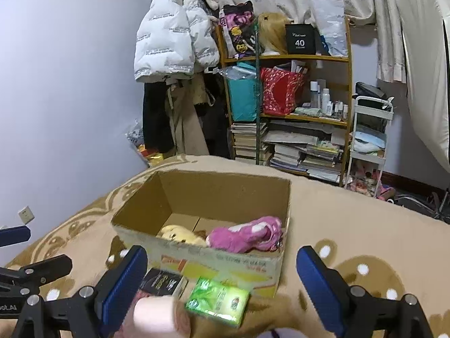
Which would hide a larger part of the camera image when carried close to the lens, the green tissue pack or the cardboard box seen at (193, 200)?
The cardboard box
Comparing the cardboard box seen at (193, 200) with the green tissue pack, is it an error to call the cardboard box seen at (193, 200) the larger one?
No
